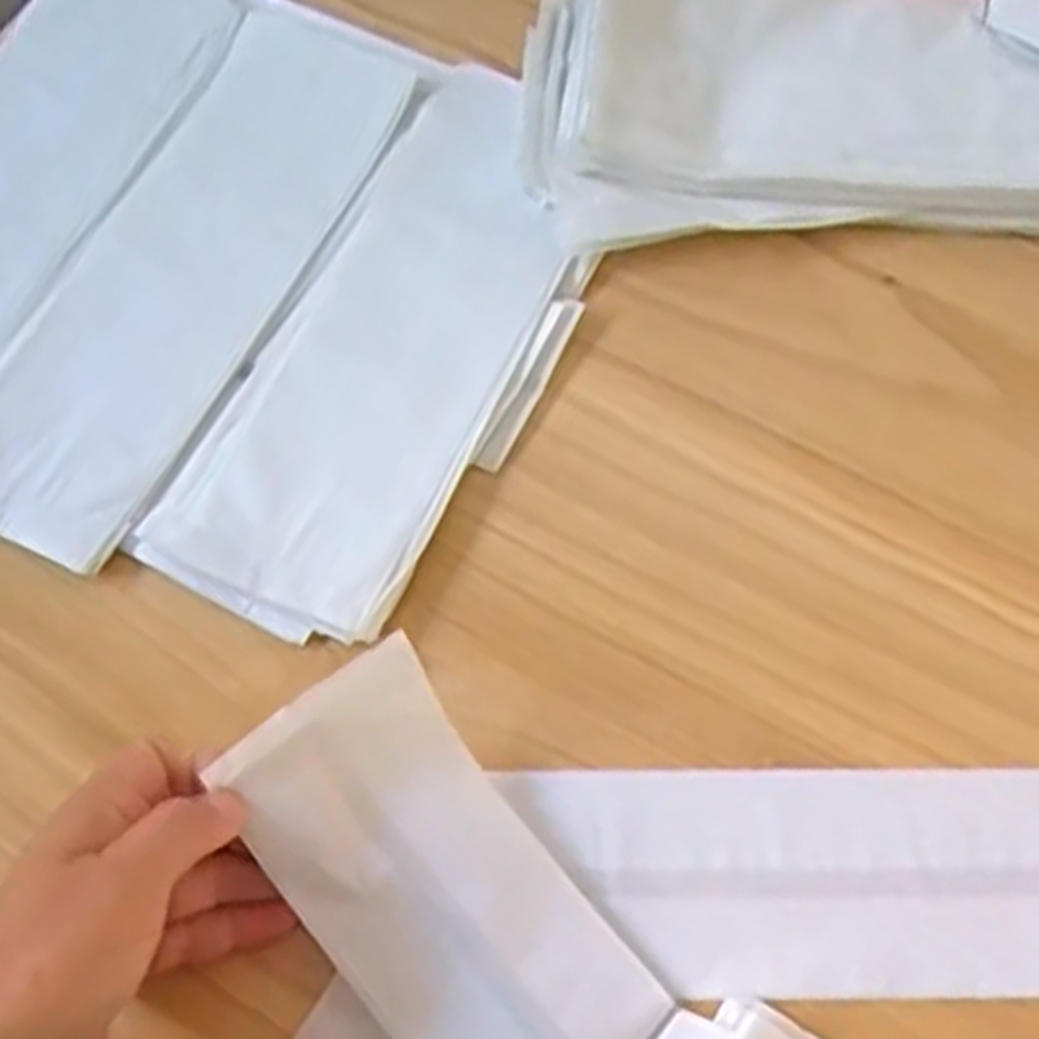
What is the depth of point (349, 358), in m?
0.479
